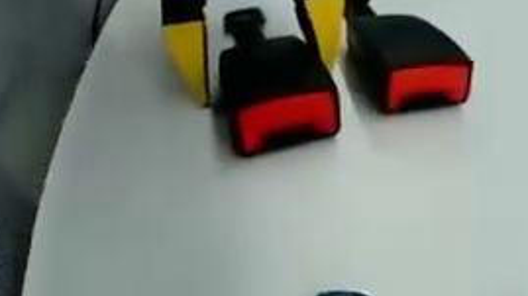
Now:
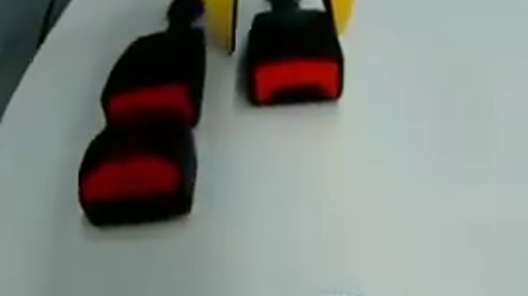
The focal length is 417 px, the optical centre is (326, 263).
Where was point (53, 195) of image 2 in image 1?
[154, 222]
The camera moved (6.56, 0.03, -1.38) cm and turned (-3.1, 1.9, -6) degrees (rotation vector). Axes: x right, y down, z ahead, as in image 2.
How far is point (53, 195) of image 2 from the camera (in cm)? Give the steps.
Same point in image 1: (154, 222)
Lens distortion: too large to triangulate
Depth ≈ 18.8 cm
